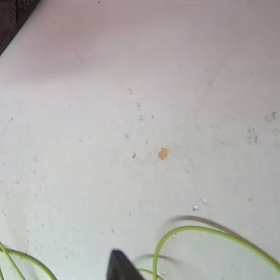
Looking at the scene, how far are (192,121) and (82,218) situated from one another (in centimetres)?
10.6

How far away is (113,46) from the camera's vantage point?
0.829 ft

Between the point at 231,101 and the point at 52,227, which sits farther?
the point at 52,227

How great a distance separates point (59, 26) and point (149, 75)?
89 mm

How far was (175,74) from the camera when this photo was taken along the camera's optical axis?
242 millimetres

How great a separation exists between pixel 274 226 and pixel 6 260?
0.200m

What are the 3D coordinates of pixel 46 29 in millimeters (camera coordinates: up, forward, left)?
(92, 268, 80)

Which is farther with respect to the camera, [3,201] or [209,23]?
[3,201]

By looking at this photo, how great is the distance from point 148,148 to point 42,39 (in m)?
0.127

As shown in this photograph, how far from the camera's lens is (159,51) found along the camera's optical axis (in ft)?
0.799

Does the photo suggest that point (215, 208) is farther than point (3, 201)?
No

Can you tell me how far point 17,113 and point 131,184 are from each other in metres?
0.116

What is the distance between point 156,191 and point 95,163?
0.155 feet

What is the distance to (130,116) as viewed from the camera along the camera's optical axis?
0.819ft

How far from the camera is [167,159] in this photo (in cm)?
24.3

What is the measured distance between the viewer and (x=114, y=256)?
0.325 ft

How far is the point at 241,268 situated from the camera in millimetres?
234

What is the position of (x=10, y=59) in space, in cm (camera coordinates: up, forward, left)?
(7.0, 27.8, 11.9)

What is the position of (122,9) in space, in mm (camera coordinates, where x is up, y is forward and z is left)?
(95, 251, 12)

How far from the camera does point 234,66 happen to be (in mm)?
233

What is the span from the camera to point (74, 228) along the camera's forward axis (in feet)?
0.853

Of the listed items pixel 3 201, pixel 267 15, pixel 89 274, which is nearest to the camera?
pixel 267 15

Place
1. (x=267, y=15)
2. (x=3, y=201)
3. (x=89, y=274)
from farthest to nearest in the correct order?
(x=3, y=201), (x=89, y=274), (x=267, y=15)
